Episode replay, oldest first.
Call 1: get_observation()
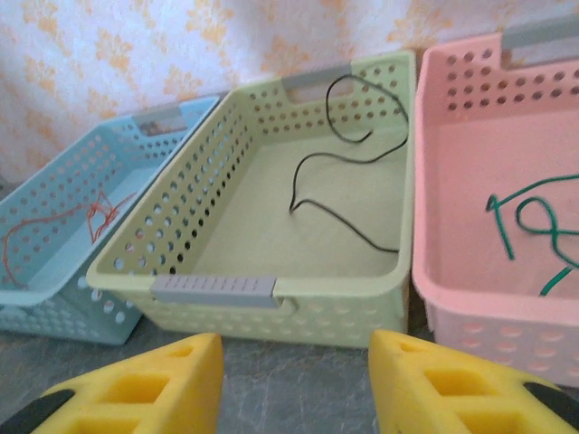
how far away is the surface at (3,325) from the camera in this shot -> 328 millimeters
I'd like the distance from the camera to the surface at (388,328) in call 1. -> 198 millimeters
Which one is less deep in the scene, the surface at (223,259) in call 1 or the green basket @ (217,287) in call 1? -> the green basket @ (217,287) in call 1
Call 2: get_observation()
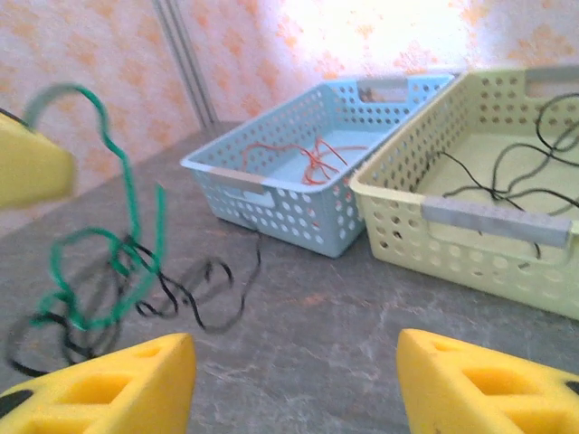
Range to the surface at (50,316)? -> 362 millimeters
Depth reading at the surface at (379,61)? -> 508 millimeters
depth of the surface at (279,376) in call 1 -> 229 millimeters
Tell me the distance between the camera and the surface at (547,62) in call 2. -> 387 millimeters
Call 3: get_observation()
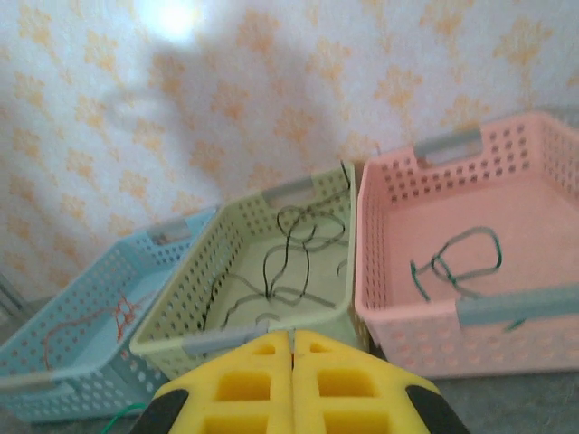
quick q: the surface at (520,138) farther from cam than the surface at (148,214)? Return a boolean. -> false
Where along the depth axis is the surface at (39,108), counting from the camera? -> 536 millimeters
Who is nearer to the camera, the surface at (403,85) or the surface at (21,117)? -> the surface at (403,85)
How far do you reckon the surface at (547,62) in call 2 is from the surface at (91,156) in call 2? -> 727 millimeters
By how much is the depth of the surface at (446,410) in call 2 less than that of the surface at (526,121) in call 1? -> 269 millimeters
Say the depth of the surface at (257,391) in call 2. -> 240 millimeters
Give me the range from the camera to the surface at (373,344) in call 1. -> 87 millimeters
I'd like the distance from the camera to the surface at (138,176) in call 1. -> 513 millimeters
